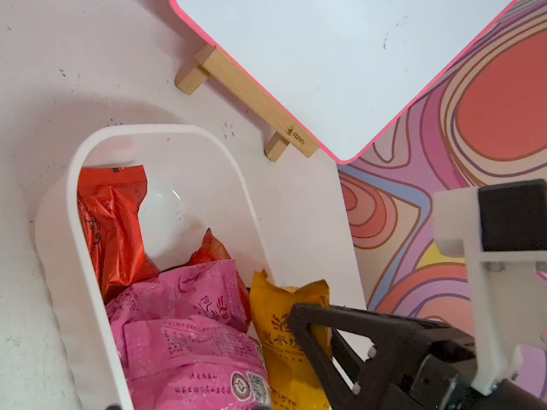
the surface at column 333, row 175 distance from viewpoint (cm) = 67
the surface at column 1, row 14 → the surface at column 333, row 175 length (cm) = 53
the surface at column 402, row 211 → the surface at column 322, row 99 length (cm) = 32
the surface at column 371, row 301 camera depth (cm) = 72
